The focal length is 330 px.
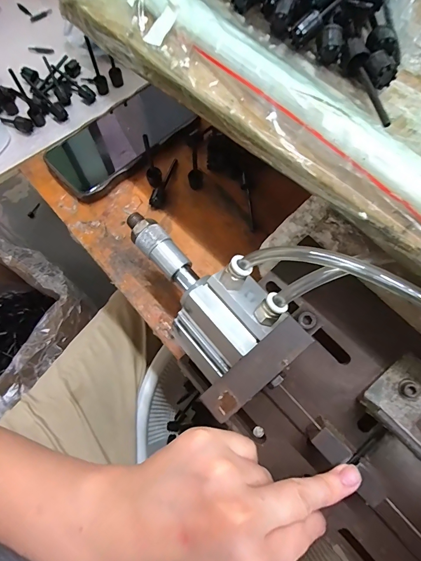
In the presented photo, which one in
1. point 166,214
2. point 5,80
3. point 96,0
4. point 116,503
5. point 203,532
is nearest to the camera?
point 203,532

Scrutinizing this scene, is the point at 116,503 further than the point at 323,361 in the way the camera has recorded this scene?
No

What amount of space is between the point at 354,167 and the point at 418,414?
16.9cm

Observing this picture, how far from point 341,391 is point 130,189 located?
0.272 meters

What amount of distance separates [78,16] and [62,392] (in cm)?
37.4

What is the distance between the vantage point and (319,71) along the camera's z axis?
0.199m

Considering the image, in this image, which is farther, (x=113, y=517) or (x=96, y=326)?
(x=96, y=326)

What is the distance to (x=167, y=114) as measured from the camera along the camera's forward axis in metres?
0.491

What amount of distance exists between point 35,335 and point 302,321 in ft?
1.584

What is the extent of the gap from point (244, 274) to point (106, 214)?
0.193 metres

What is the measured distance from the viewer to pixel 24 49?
0.415 m

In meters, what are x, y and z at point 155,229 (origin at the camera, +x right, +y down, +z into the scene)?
(-0.042, -0.039, 0.247)

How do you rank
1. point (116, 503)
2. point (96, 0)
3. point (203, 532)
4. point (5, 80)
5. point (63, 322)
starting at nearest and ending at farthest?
point (203, 532), point (116, 503), point (96, 0), point (5, 80), point (63, 322)

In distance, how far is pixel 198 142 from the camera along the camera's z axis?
36.0 centimetres

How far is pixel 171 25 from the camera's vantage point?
210 millimetres

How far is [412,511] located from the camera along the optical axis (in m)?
0.215

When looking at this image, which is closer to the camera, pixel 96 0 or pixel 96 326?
pixel 96 0

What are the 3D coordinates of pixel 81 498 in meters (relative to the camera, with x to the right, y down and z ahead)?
(-0.066, 0.112, 0.169)

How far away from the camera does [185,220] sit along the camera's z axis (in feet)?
1.091

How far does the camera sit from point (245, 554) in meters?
0.133

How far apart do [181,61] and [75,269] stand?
116.2 centimetres

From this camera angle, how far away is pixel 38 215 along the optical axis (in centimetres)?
114.4

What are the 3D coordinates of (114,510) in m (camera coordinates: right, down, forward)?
(-0.047, 0.112, 0.160)
